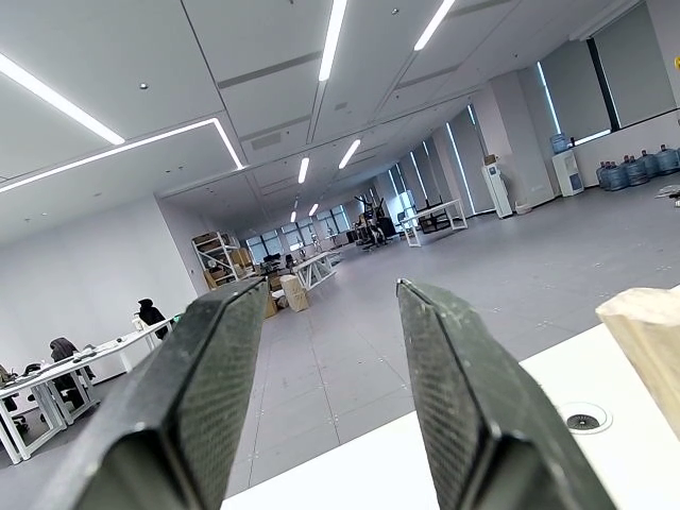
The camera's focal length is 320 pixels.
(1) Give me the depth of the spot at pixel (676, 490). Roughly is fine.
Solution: Somewhere near 0.25 m.
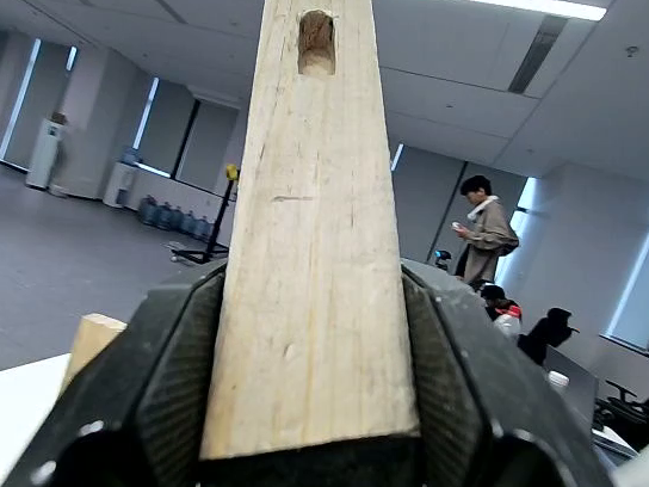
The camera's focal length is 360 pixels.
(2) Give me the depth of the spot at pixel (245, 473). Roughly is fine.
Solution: Somewhere near 0.06 m.
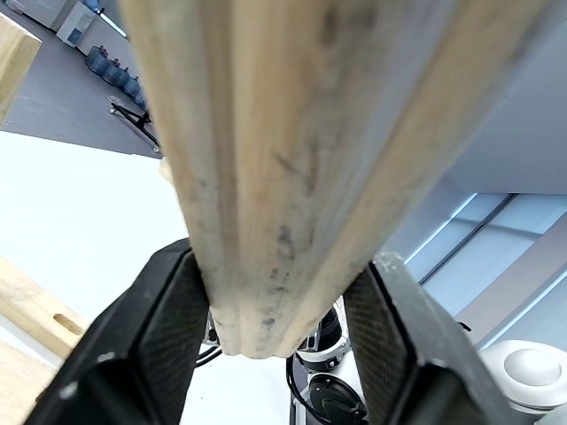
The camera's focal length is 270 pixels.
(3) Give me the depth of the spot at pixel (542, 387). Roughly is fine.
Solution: Somewhere near 0.21 m.
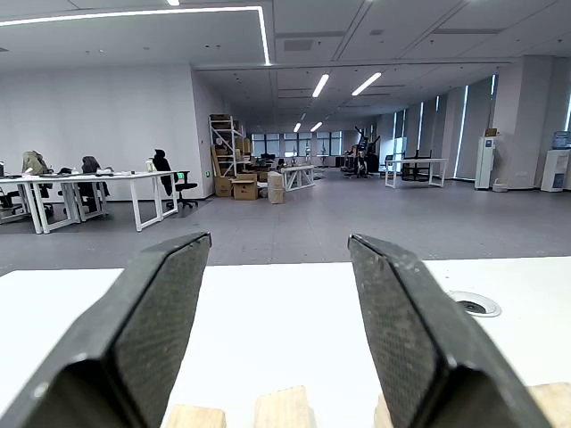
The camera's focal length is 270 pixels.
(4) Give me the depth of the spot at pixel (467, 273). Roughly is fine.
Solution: Somewhere near 0.40 m.
